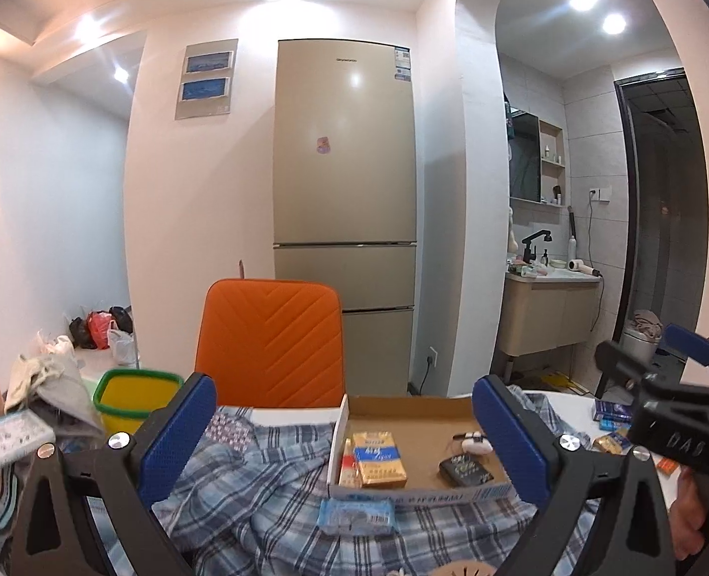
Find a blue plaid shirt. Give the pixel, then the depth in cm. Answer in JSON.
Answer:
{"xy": [254, 492], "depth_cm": 28.1}

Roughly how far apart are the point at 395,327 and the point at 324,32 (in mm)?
1624

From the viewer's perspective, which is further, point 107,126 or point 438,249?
point 107,126

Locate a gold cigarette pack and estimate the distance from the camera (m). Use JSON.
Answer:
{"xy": [378, 458], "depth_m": 0.323}

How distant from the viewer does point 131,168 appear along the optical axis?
125.8 centimetres

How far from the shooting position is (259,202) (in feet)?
4.740

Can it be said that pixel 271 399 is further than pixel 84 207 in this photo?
No

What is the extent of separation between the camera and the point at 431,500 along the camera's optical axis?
11.09 inches

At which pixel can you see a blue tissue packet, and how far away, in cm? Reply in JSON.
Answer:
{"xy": [355, 515], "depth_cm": 25.0}

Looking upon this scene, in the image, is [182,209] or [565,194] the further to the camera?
[565,194]

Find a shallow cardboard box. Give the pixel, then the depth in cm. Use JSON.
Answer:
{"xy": [408, 400], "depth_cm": 45.1}

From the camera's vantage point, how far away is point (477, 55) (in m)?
1.041

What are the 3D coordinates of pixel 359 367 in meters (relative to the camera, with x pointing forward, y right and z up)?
(1.169, 0.022, -0.309)

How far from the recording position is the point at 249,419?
0.435 m

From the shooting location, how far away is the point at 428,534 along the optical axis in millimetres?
238

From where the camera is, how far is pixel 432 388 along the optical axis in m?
1.538

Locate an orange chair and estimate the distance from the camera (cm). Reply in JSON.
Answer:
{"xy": [269, 343], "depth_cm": 67.4}

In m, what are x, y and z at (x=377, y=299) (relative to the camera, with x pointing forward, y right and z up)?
(1.124, 0.085, -0.044)

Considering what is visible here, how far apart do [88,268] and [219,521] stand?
3163 mm

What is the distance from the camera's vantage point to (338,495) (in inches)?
11.28

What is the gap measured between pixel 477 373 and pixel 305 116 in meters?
1.349

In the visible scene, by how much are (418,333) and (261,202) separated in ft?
3.674
